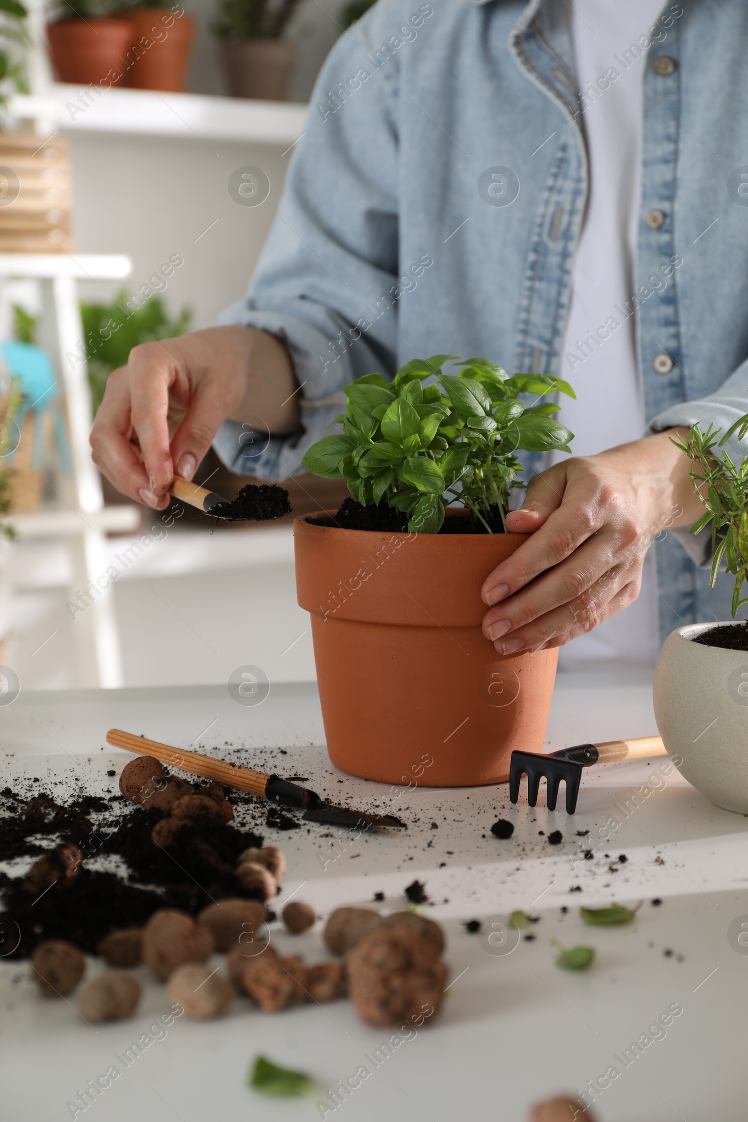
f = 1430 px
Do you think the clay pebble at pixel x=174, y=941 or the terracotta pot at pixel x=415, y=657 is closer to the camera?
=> clay pebble
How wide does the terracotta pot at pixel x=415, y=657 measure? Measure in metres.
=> 0.175
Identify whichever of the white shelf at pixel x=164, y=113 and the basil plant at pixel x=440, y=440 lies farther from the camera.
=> white shelf
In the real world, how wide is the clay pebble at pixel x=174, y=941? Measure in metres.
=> 0.035
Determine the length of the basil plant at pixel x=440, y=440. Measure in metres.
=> 0.177
